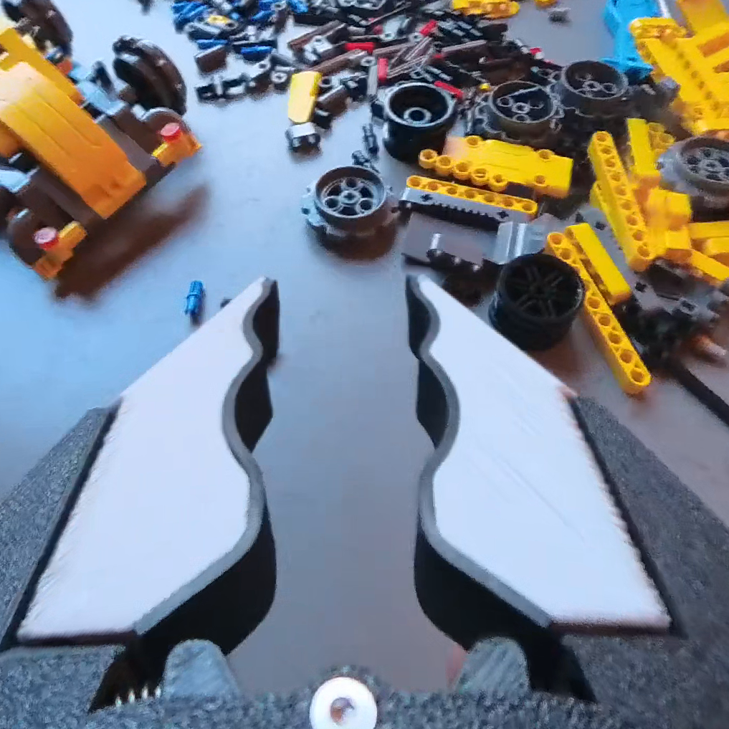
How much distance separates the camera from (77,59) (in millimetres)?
295

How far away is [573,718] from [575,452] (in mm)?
40

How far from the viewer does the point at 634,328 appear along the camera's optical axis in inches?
8.54

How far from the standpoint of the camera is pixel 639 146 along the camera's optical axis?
0.848 ft

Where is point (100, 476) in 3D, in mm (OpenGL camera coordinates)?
(-37, -15, -80)

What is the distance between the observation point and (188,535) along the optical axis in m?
0.072

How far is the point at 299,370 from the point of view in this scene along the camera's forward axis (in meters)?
0.210

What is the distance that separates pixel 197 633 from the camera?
6.7cm

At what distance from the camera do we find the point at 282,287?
0.227 meters

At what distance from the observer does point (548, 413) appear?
0.094 m

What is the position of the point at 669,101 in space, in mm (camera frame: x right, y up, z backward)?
(136, 119, -258)

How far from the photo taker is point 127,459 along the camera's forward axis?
0.271ft

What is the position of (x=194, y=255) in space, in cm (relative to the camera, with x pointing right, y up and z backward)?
(-7.1, 4.6, -23.5)
